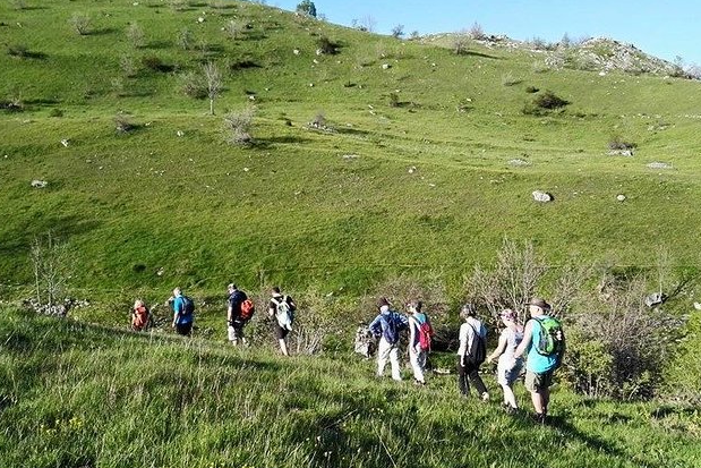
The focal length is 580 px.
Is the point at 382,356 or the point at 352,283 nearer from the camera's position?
the point at 382,356

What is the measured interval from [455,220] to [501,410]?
4106 cm

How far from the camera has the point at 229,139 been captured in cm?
6434

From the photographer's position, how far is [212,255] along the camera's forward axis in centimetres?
4418

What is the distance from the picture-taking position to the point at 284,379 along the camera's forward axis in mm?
8490

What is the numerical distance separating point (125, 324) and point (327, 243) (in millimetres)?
16905

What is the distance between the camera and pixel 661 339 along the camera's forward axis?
3021 centimetres

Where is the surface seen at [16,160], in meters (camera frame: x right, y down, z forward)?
(-33.08, -7.29, 56.92)

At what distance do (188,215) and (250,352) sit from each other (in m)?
38.2

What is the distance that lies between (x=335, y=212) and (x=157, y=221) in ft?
49.6

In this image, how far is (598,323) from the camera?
29.7m

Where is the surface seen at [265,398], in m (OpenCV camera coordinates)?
(-1.01, 1.94, 6.83)

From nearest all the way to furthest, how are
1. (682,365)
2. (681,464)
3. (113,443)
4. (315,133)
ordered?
(113,443), (681,464), (682,365), (315,133)

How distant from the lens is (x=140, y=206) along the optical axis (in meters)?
50.6

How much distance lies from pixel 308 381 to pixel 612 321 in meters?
24.2

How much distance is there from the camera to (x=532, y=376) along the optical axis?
437 inches

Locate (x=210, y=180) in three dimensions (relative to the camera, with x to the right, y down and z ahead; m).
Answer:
(-13.75, -5.21, 56.31)

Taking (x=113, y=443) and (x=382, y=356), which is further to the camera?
(x=382, y=356)

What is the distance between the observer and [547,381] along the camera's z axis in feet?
36.5

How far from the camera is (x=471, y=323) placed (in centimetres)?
1399

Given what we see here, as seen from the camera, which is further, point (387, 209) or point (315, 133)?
point (315, 133)

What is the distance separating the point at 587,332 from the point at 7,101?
8032 cm

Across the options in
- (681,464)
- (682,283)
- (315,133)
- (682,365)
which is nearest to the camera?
(681,464)
